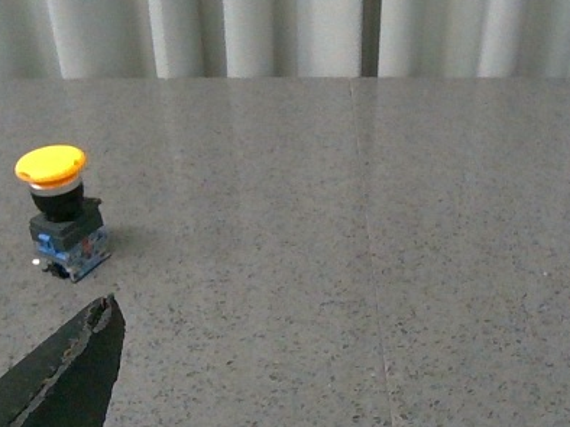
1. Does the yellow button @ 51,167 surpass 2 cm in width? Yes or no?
Yes
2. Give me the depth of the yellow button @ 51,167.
Roughly 32.1 cm
